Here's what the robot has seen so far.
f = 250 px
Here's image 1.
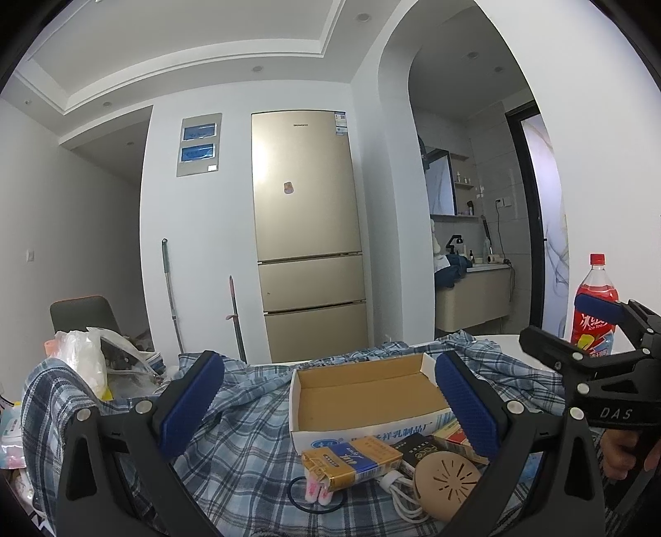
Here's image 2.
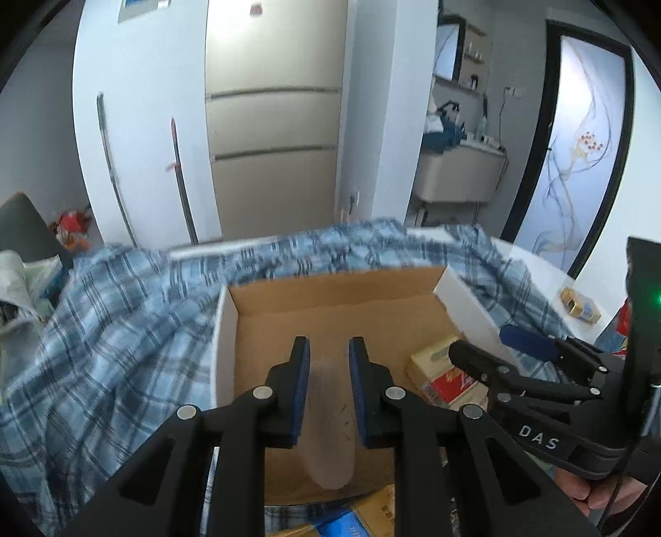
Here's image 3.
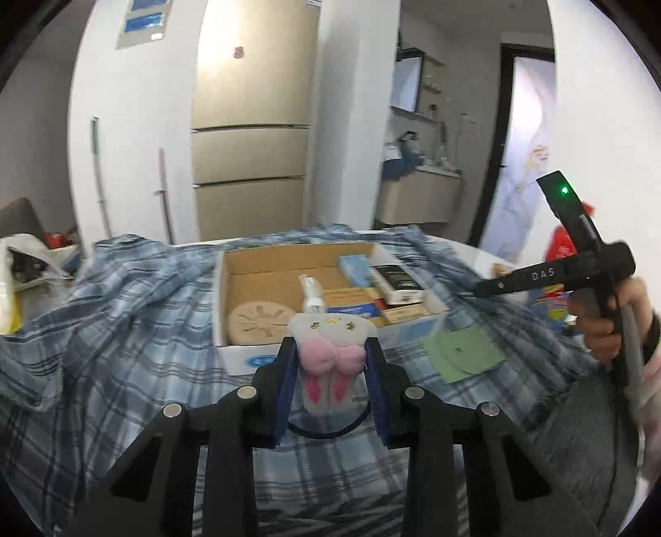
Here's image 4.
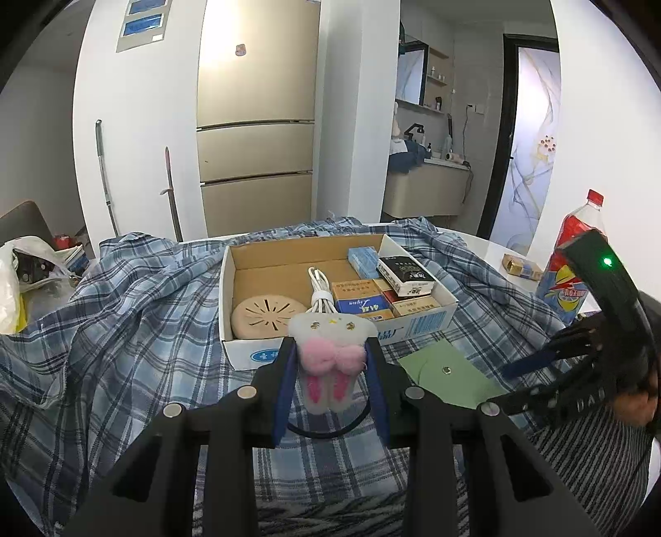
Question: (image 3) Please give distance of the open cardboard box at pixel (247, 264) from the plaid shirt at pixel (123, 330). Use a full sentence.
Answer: The Euclidean distance from the open cardboard box at pixel (247, 264) to the plaid shirt at pixel (123, 330) measures 0.19 m.

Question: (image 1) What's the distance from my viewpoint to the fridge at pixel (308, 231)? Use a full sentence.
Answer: Measured from the camera, the fridge at pixel (308, 231) is 1.21 m away.

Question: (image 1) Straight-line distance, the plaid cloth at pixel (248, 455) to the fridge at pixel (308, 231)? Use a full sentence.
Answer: The fridge at pixel (308, 231) lies at a distance from the plaid cloth at pixel (248, 455) of about 1.07 m.

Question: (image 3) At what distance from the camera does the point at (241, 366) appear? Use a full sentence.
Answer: The point at (241, 366) lies at roughly 0.20 m from the camera.

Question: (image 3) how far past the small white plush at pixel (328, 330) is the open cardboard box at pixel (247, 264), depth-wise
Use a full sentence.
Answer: Measured from the camera, the open cardboard box at pixel (247, 264) sits behind the small white plush at pixel (328, 330) by 0.23 m.

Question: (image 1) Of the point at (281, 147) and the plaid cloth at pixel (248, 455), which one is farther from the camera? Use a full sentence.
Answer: Between the plaid cloth at pixel (248, 455) and the point at (281, 147), the object deeper in the scene is the point at (281, 147).

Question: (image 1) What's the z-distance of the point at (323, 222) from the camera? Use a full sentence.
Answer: The camera sees the point at (323, 222) at a depth of 1.23 m.

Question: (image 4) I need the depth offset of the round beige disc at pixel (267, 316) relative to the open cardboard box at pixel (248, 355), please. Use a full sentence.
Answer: The range offset of the round beige disc at pixel (267, 316) beyond the open cardboard box at pixel (248, 355) is 0.05 m.

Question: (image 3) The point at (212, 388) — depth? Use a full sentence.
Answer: The point at (212, 388) lies at roughly 0.19 m from the camera.

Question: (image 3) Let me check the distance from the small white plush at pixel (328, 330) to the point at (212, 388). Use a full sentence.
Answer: Going straight from the small white plush at pixel (328, 330) to the point at (212, 388) covers 0.14 m.

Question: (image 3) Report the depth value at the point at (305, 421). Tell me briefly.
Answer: The point at (305, 421) sits 0.18 m from the camera.

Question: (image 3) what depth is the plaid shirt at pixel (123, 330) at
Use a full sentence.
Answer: The distance between the lens and the plaid shirt at pixel (123, 330) is 0.21 m.

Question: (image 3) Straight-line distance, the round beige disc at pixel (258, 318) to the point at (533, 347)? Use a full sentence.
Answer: The 3D distance between the round beige disc at pixel (258, 318) and the point at (533, 347) comes to 0.34 m.

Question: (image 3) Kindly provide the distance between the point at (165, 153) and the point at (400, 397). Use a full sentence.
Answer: A string stretched from the point at (165, 153) to the point at (400, 397) would measure 1.65 m.

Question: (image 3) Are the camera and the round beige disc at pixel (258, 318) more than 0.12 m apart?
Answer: yes

